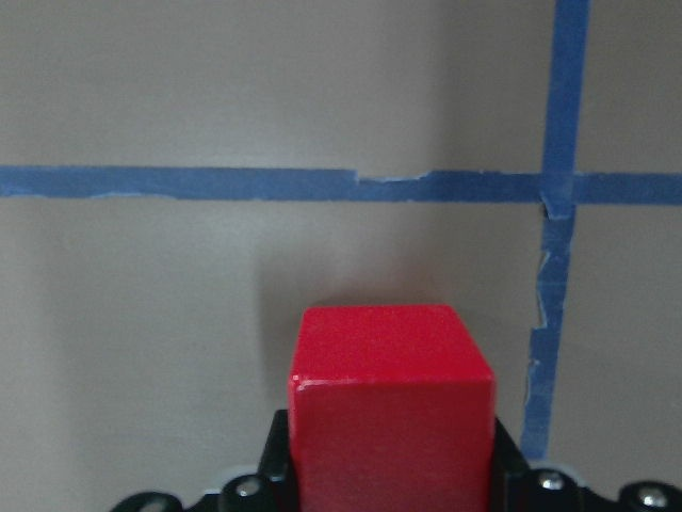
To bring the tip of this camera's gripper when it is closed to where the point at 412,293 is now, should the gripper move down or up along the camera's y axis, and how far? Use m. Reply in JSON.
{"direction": "up", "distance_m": 0.046}

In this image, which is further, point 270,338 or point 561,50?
point 270,338

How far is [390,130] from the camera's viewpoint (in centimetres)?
15.0

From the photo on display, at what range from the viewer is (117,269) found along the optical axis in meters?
0.162

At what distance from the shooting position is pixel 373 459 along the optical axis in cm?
11.6

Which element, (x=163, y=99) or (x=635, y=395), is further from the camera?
(x=635, y=395)

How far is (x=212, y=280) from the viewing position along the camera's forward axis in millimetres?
162

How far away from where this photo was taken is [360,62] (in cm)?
14.6

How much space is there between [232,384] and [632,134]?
152 millimetres

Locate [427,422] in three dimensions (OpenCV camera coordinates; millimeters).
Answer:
(19, 38, 115)

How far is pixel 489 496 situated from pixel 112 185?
13.9 centimetres

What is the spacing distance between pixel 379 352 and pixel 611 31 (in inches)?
4.49

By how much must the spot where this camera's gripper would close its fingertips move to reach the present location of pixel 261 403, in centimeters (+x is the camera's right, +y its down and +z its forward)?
(-4.1, -0.6, 1.3)

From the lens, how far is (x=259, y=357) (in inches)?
6.67

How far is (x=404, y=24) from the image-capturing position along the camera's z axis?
143 mm

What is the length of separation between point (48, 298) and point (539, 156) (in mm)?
165

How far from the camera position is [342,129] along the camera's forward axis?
0.150 m

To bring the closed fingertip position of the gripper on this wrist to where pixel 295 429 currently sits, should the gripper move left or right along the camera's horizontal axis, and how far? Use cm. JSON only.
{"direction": "left", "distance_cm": 2.4}

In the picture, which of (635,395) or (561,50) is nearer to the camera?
(561,50)

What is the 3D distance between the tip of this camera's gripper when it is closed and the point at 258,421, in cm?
4.5

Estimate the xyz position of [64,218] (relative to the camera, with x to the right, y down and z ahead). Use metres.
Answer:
(-0.089, -0.013, 0.158)

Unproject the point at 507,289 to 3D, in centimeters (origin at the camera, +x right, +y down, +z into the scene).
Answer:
(5.4, 1.0, 16.2)

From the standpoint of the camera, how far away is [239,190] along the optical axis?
0.155 meters

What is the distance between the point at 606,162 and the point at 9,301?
0.651ft

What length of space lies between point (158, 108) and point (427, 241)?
9.3cm
